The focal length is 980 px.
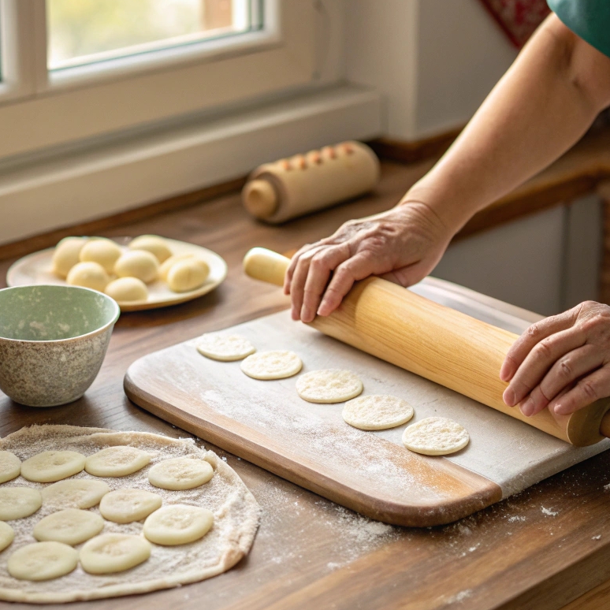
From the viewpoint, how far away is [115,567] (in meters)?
0.78

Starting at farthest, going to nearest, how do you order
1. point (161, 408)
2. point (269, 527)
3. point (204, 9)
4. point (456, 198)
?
1. point (204, 9)
2. point (456, 198)
3. point (161, 408)
4. point (269, 527)

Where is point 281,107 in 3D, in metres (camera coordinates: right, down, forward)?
(-0.04, -0.38, 1.88)

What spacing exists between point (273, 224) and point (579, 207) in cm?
74

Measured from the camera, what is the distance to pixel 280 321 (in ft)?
3.94

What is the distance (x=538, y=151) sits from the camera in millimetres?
1279

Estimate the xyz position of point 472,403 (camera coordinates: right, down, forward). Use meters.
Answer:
(0.17, 0.10, 1.02)

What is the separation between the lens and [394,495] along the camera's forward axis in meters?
0.86

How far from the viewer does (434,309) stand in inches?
42.3

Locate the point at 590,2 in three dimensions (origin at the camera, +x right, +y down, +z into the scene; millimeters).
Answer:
(347, -368, 1192)

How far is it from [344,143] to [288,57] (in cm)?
25

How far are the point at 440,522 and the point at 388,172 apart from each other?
3.77 ft

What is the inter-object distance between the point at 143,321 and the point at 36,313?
19 centimetres

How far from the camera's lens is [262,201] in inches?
62.1

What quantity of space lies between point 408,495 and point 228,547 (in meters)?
0.17

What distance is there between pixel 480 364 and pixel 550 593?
0.83 feet

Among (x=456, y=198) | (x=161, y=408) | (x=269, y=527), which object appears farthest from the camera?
(x=456, y=198)

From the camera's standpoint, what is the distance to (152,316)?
4.17 ft

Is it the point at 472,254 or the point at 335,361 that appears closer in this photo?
the point at 335,361

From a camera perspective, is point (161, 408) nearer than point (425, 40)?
Yes

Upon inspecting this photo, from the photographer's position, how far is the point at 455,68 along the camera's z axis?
1987mm

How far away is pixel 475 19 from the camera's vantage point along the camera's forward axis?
1.97m

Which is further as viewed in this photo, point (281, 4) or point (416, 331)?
point (281, 4)
